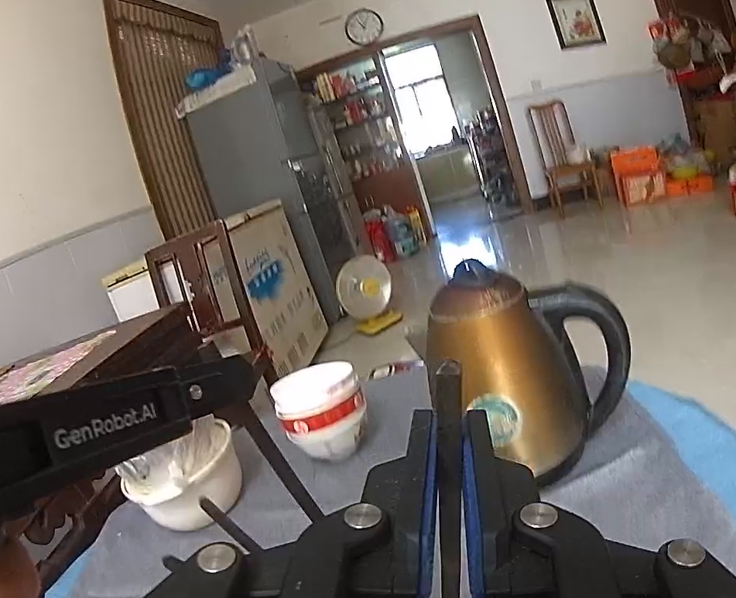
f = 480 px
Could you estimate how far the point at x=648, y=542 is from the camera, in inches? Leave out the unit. 12.2
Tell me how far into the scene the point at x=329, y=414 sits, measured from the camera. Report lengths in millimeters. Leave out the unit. 566
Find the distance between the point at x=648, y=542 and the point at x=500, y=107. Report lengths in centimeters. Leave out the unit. 443.3
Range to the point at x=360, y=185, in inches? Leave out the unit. 178.5
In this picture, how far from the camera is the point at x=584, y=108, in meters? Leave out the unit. 3.926
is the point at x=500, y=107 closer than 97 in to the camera no
